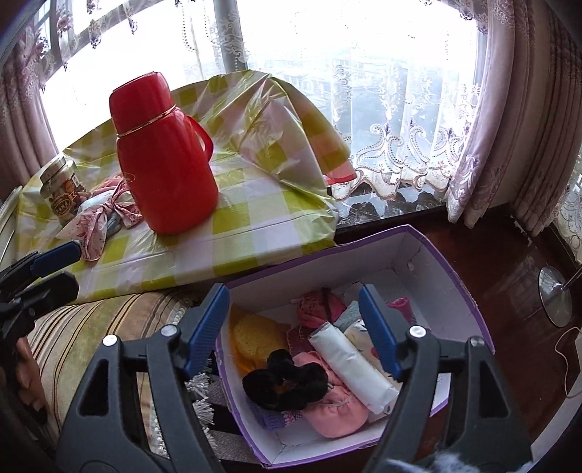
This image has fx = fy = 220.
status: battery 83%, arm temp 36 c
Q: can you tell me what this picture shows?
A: a gripper's view of a room with a red flask on a table with a yellow checked cloth, a pale bin of soft items next to it, and lace curtains over bright windows.
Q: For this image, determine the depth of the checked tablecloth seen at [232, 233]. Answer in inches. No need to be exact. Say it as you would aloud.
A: twelve inches
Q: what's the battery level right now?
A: 83%
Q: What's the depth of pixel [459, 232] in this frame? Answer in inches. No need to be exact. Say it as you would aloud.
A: forty inches
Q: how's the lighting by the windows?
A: very bright, washed out
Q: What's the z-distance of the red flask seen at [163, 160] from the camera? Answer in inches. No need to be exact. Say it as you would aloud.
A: nine inches
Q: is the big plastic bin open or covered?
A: open, no cover on it
